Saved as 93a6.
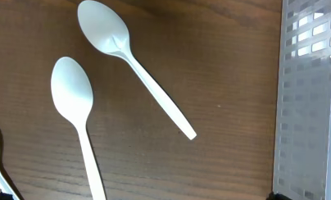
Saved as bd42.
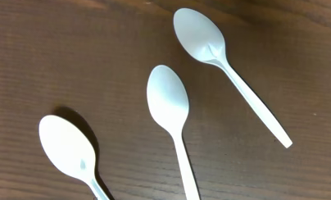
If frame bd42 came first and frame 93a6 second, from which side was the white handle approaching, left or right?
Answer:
right
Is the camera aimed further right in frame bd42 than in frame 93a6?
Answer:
no
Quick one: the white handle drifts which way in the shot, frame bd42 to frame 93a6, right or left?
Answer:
left
